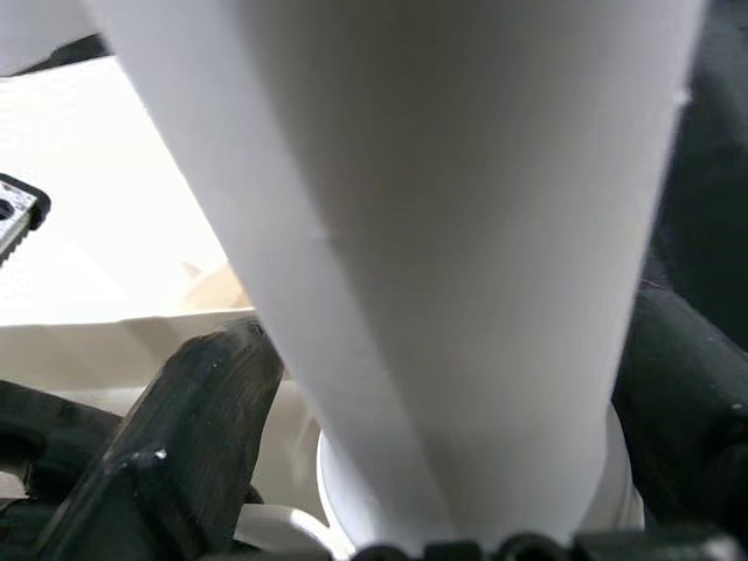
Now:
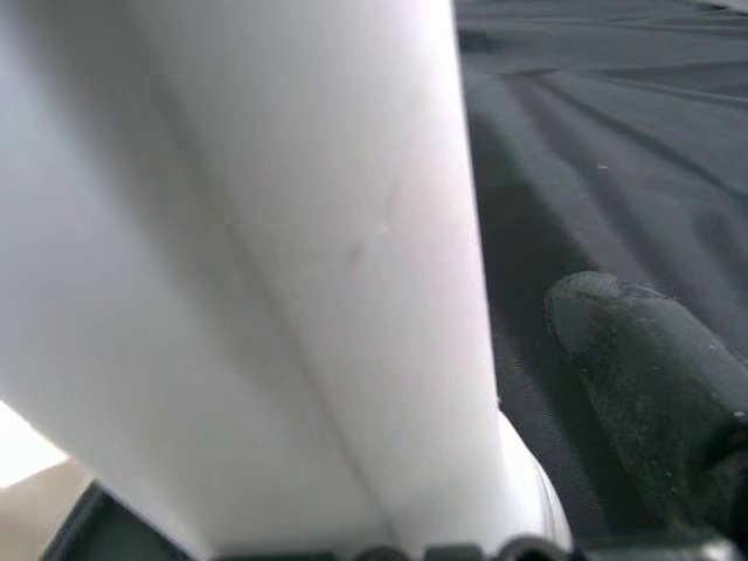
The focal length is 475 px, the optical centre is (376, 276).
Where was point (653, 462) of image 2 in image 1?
on the gripper
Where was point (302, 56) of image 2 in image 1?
out of view
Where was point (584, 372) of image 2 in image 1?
on the gripper
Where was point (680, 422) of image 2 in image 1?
on the gripper
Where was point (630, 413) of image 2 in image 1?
on the gripper
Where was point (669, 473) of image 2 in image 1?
on the gripper
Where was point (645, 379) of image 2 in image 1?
on the gripper
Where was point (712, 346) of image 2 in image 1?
on the gripper
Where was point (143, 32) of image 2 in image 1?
out of view
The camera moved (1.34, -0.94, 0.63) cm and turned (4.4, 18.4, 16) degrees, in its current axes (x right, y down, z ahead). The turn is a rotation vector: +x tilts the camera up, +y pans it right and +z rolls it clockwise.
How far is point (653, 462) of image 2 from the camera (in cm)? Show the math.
In image 1: it moves with the camera, so can't triangulate
Depth by eye ≈ 6.8 cm
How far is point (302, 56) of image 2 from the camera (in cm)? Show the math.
In image 1: out of view, so can't triangulate
Depth by eye ≈ 4.1 cm
